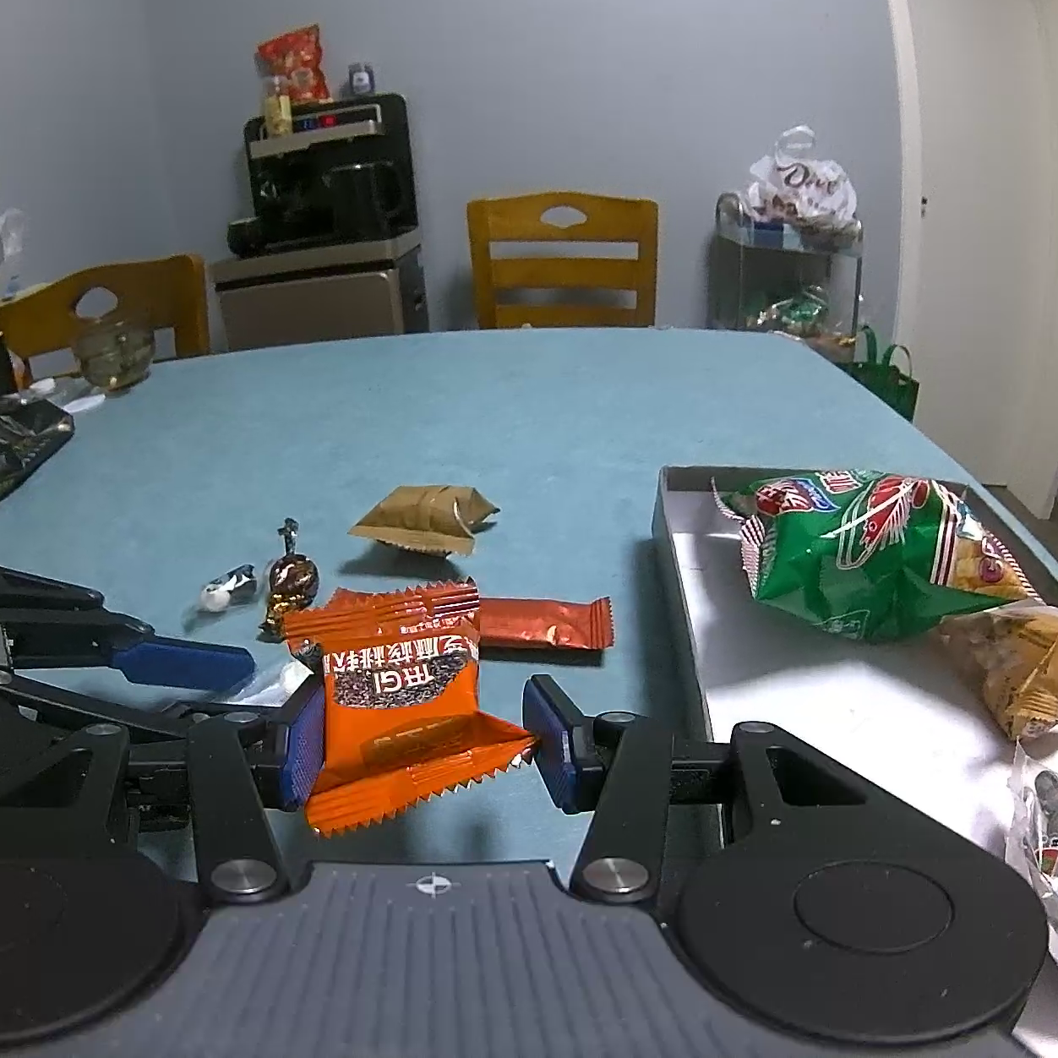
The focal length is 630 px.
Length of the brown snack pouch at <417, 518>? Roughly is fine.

6 cm or so.

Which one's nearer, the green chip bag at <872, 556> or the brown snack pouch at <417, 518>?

The green chip bag is closer to the camera.

